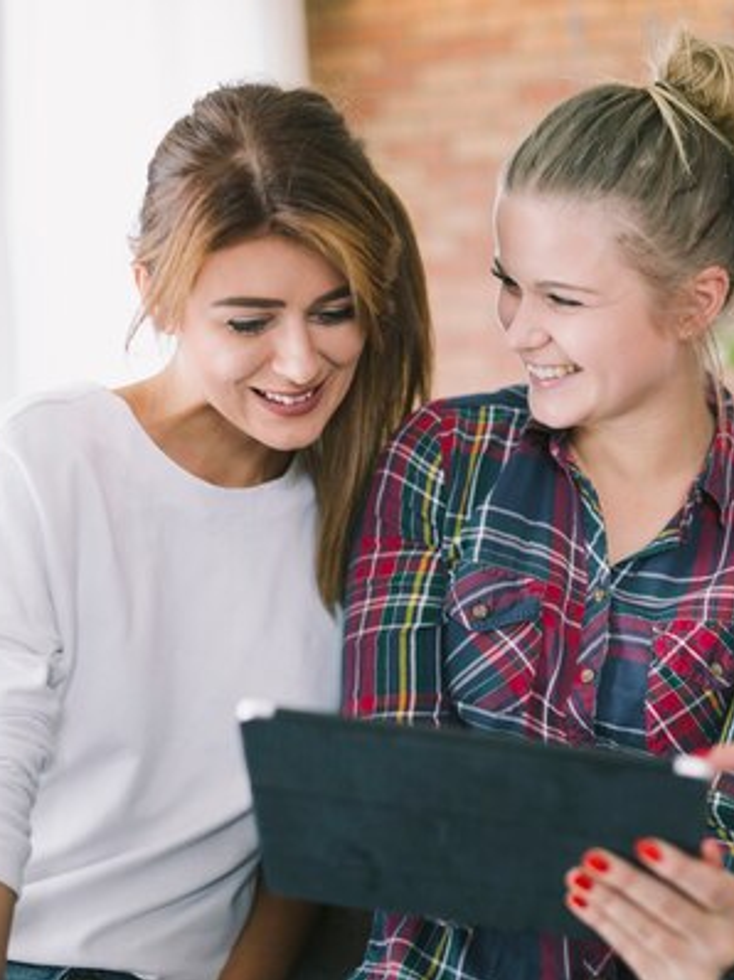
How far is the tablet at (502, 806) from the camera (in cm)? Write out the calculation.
Opposite edges: (247, 773), (711, 832)
Actual span ≈ 29.3 cm
Span in the image = √((711 − 247)² + (832 − 773)²) = 468 px
Focal length ≈ 1730 px
Distance from the camera = focal length × actual span / span in the image = 1730 × 29.3 / 468 = 108.3 cm
